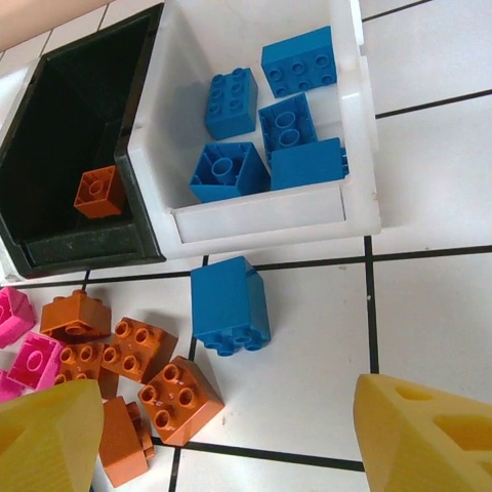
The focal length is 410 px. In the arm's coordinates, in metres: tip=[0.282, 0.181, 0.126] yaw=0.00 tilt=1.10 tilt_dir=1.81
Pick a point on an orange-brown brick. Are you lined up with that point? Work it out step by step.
Orange-brown brick: at (179, 400)
Where the gripper would land if it went straight down: (335, 453)
Offset right in the picture: about -0.067 m
Offset up in the picture: about 0.025 m
Picture right, in the arm's axes = (cos(yaw), sin(yaw)) = (cos(0.00), sin(0.00)) = (1.000, 0.000)
Picture up, in the arm's axes = (-sin(yaw), cos(yaw)) = (0.000, 1.000)
Move = offset right * picture right + offset up * picture up = -0.067 * (1.000, 0.000) + 0.025 * (0.000, 1.000) = (-0.067, 0.025) m
Goal = tip + move = (0.282, 0.181) + (-0.067, 0.025) = (0.215, 0.206) m
Length of the move = sqrt((-0.067)^2 + 0.025^2) = 0.072 m
Lined up (within 0.02 m)? 0.072 >= 0.02, so no
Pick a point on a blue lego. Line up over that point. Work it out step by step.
Blue lego: at (230, 310)
Where the gripper would land if it went straight down: (335, 453)
Offset right in the picture: about -0.034 m
Offset up in the picture: about 0.063 m
Picture right, in the arm's axes = (cos(yaw), sin(yaw)) = (cos(0.00), sin(0.00)) = (1.000, 0.000)
Picture up, in the arm's axes = (-sin(yaw), cos(yaw)) = (0.000, 1.000)
Move = offset right * picture right + offset up * picture up = -0.034 * (1.000, 0.000) + 0.063 * (0.000, 1.000) = (-0.034, 0.063) m
Goal = tip + move = (0.282, 0.181) + (-0.034, 0.063) = (0.248, 0.244) m
Length of the move = sqrt((-0.034)^2 + 0.063^2) = 0.072 m
Lined up before moving (within 0.02 m)? 0.072 >= 0.02, so no
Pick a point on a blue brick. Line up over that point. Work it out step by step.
Blue brick: at (234, 91)
Where the gripper would land if it went straight down: (335, 453)
Offset right in the picture: about -0.024 m
Offset up in the picture: about 0.228 m
Picture right, in the arm's axes = (cos(yaw), sin(yaw)) = (cos(0.00), sin(0.00)) = (1.000, 0.000)
Picture up, in the arm's axes = (-sin(yaw), cos(yaw)) = (0.000, 1.000)
Move = offset right * picture right + offset up * picture up = -0.024 * (1.000, 0.000) + 0.228 * (0.000, 1.000) = (-0.024, 0.228) m
Goal = tip + move = (0.282, 0.181) + (-0.024, 0.228) = (0.258, 0.409) m
Length of the move = sqrt((-0.024)^2 + 0.228^2) = 0.229 m
Lined up before moving (within 0.02 m)? 0.229 >= 0.02, so no
